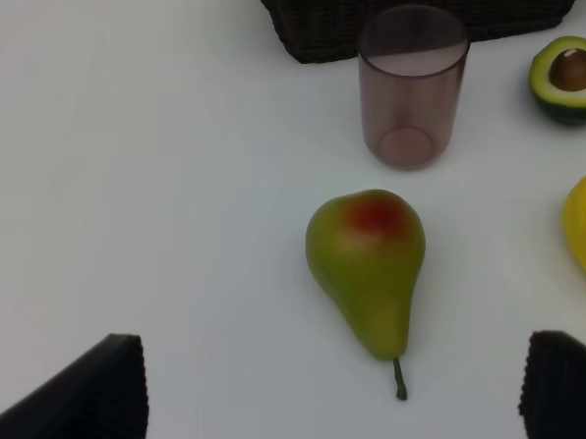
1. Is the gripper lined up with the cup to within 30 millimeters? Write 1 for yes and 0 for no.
0
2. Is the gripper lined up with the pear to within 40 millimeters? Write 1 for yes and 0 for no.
0
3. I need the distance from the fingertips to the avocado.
Around 362 millimeters.
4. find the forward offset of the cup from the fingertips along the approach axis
Around 299 millimeters.
